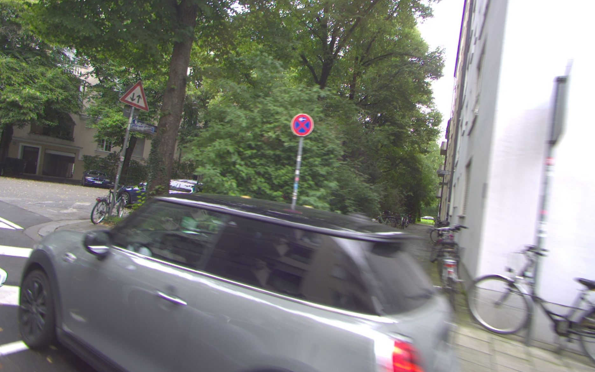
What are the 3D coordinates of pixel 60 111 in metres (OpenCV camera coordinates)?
(-17.56, -5.32, 23.69)

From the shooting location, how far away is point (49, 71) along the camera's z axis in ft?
73.3

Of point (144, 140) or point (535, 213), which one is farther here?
point (144, 140)

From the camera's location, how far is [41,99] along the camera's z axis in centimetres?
2185

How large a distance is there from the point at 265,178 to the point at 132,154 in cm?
3413

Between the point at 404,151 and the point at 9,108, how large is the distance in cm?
3991

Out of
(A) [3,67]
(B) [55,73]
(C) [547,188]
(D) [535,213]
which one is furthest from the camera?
(B) [55,73]

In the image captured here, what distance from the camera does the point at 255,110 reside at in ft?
23.8

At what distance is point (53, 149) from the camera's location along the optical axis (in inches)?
1249

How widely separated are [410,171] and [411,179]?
486 centimetres

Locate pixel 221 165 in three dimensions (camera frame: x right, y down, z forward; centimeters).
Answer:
(-158, -40, 652)

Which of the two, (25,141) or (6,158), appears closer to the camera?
(6,158)

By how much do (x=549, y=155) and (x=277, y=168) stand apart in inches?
173

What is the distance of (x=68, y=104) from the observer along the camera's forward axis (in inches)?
961

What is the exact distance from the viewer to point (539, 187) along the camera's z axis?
13.3ft

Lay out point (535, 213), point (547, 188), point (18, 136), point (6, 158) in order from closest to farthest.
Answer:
point (547, 188) → point (535, 213) → point (6, 158) → point (18, 136)

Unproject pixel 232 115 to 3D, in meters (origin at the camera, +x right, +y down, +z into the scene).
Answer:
(-1.49, -1.56, 7.25)

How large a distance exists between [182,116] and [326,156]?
4917 mm

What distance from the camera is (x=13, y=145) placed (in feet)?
99.4

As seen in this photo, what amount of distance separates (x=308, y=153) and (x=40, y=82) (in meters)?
24.0

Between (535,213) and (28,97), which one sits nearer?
(535,213)

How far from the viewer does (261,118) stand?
6.70 metres

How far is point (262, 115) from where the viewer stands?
22.0ft
